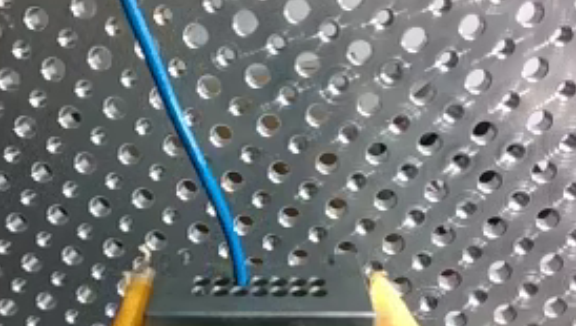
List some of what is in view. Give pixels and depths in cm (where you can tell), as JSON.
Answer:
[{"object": "grey connector", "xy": [263, 318], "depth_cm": 10.6}, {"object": "blue cable", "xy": [175, 116]}]

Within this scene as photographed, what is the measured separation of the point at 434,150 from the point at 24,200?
0.576 ft

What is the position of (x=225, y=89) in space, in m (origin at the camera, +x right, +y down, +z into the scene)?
(-0.025, -0.029, 0.252)

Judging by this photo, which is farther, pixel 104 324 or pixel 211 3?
pixel 104 324

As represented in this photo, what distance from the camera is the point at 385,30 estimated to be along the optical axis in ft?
0.794

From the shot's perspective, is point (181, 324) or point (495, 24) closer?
point (181, 324)

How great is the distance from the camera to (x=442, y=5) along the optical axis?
0.241m

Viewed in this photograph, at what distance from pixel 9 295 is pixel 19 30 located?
12.2 cm

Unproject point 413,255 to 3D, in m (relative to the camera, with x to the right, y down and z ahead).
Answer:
(0.052, 0.039, 0.267)

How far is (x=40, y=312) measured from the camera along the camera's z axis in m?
0.287

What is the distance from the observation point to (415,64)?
245 mm

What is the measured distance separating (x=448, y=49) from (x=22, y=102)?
170 millimetres

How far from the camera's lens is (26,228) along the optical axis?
0.904 feet

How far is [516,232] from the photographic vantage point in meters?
0.262

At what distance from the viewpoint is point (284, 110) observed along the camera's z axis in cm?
25.3

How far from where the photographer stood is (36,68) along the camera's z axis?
0.254 metres

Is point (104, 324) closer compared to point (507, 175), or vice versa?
point (507, 175)

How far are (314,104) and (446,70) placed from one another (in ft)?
0.166
